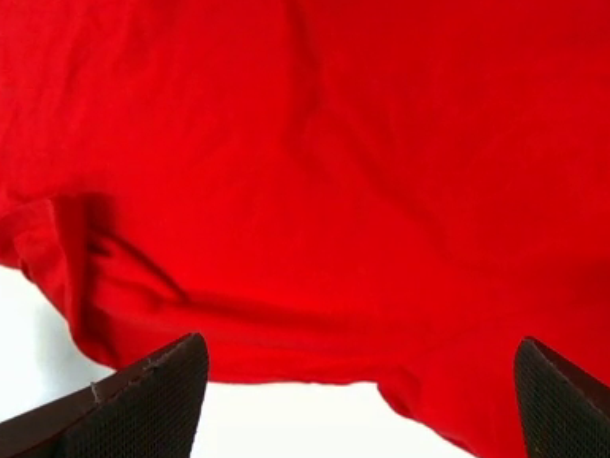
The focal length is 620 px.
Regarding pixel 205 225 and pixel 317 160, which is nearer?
pixel 317 160

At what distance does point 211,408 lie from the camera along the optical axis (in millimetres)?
431

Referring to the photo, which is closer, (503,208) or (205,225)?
(503,208)

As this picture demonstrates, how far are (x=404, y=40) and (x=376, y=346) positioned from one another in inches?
6.41

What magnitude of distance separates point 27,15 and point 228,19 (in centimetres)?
19.1

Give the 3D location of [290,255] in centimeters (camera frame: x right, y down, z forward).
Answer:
(-0.8, 1.6, 37.3)

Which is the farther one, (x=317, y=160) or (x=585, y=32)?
(x=317, y=160)

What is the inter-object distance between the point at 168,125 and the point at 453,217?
0.20 metres

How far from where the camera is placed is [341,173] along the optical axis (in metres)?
0.35

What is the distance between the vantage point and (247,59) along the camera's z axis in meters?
0.37

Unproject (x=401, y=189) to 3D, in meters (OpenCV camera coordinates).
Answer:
(0.051, -0.021, 0.326)

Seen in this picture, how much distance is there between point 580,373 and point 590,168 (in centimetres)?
18.4

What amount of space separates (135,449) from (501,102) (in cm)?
23.9

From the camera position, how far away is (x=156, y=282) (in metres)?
0.43

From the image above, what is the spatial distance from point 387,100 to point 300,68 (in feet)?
0.18

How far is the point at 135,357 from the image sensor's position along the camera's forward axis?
1.519ft

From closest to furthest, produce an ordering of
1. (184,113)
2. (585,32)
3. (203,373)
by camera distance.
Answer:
(203,373) → (585,32) → (184,113)

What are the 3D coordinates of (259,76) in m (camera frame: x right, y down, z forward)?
(-0.025, -0.086, 0.368)

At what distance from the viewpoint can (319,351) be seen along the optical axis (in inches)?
14.44

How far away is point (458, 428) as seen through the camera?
1.022 ft

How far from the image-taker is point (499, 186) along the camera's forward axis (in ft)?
0.97

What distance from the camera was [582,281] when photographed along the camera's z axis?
276mm

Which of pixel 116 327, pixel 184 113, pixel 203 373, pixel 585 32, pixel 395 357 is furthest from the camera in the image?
pixel 116 327
